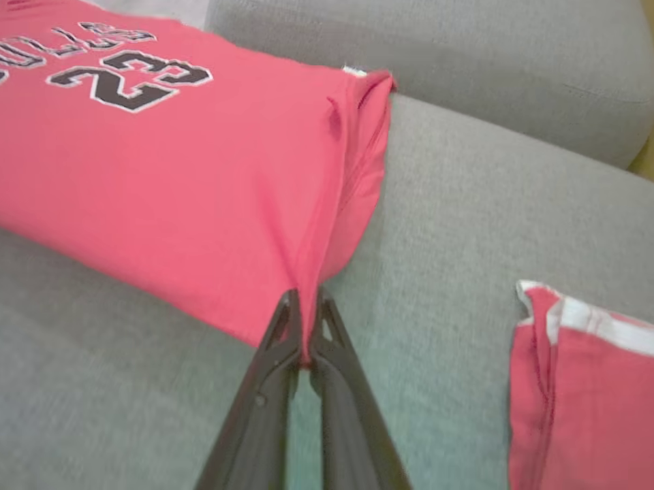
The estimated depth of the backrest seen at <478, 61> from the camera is 375 millimeters.
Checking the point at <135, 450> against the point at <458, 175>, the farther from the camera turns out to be the point at <458, 175>.
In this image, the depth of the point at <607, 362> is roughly 146 millimeters.
